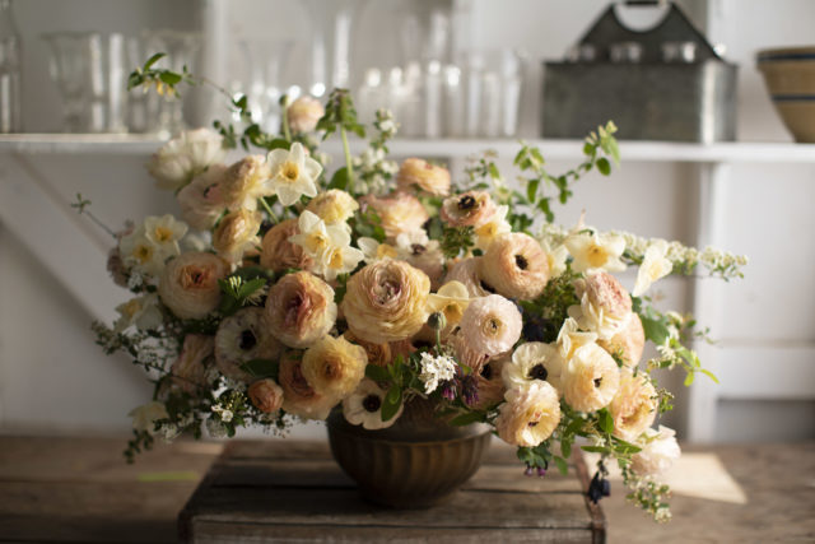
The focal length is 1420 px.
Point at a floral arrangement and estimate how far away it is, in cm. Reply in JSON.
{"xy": [397, 297], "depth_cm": 137.8}
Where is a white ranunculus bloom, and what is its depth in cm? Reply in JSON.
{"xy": [186, 157], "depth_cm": 155.5}
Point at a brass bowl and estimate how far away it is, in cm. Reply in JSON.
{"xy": [409, 456], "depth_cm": 153.6}
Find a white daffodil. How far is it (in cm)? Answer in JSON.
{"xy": [293, 173], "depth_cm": 146.2}
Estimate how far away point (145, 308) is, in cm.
153.7
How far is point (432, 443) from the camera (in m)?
1.53
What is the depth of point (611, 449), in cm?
142.4
